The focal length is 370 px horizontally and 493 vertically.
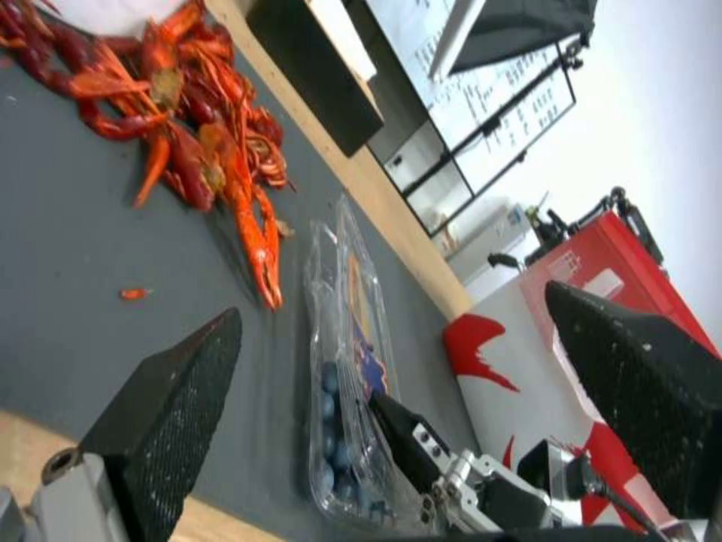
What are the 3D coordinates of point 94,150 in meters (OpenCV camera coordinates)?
(-0.159, -0.056, 0.221)

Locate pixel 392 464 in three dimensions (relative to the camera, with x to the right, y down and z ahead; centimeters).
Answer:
(2.6, 10.5, 26.9)

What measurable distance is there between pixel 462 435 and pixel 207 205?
0.403 meters

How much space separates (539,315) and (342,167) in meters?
0.338

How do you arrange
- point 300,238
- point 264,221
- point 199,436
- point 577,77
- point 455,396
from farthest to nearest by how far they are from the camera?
point 577,77 > point 455,396 > point 300,238 > point 264,221 > point 199,436

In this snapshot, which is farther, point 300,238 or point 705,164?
point 705,164

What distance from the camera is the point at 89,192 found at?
207 mm

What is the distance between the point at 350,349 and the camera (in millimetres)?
292

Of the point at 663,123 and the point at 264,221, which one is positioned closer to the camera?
the point at 264,221

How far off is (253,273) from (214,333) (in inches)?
7.34

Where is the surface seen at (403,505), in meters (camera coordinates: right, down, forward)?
(0.034, 0.126, 0.264)

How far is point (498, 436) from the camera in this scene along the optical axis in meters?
0.521

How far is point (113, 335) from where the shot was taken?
0.185m

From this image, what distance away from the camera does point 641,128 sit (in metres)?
2.575

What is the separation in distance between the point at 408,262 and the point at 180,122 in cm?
43.2

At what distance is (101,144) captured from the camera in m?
0.226

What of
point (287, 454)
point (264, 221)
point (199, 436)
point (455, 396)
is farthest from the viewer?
point (455, 396)

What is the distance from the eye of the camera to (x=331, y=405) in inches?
10.44

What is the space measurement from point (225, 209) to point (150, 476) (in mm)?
242

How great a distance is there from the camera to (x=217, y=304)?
0.818ft

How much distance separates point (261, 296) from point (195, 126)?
0.414 ft

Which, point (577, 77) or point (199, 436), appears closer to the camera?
point (199, 436)

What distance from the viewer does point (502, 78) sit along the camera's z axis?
2.375m
